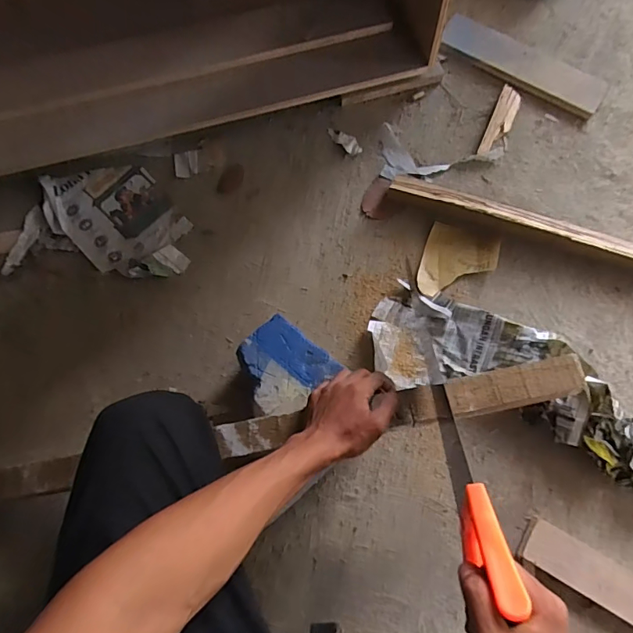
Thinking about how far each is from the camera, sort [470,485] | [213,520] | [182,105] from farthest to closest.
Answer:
[182,105] > [470,485] > [213,520]

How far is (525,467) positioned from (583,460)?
3.21 inches

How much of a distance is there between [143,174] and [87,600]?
702 millimetres

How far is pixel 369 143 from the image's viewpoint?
2.675 ft

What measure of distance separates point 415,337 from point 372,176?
301 mm

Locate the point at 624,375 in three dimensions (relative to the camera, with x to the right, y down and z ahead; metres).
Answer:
(0.465, 0.089, 0.681)

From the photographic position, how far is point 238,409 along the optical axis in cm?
67.7

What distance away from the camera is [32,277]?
2.434 ft

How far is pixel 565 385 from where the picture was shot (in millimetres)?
514

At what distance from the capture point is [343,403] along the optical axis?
506mm

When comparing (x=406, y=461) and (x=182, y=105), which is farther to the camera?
(x=182, y=105)

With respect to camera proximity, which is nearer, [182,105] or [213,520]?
[213,520]

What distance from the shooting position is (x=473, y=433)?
65.4 cm

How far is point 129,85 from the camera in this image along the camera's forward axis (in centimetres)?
76.1

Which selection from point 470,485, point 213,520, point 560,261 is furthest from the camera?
point 560,261

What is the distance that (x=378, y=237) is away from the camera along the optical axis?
76.0 cm

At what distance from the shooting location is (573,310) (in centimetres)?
71.3

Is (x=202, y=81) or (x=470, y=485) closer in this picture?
(x=470, y=485)

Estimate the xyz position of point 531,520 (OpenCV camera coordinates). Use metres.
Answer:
(0.293, 0.278, 0.614)

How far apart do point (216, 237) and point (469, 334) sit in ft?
1.454

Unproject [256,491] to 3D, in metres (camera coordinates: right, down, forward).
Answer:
(-0.052, 0.152, 0.390)

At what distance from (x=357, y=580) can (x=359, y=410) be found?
0.899 ft

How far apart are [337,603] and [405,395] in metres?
0.302
